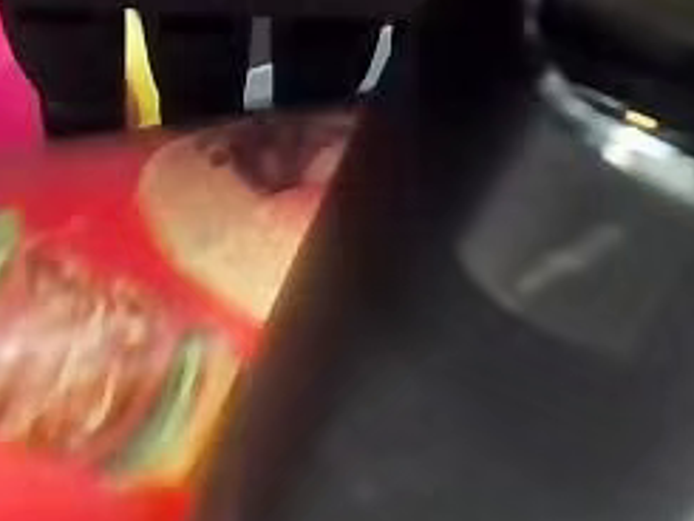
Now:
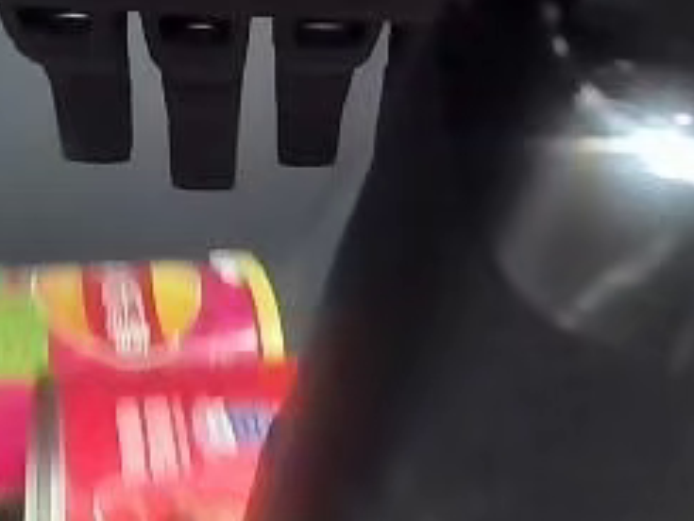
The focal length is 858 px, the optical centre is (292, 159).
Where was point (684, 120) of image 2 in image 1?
moved
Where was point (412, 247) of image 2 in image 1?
on the gripper
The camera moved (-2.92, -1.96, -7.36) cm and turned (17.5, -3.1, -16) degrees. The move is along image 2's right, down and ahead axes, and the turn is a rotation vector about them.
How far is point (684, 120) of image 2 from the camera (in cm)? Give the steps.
Same point in image 1: it moved, so can't triangulate
Depth by eye ≈ 5.7 cm
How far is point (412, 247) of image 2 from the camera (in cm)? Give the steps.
Same point in image 1: it moves with the camera, so can't triangulate
Depth by eye ≈ 6.1 cm
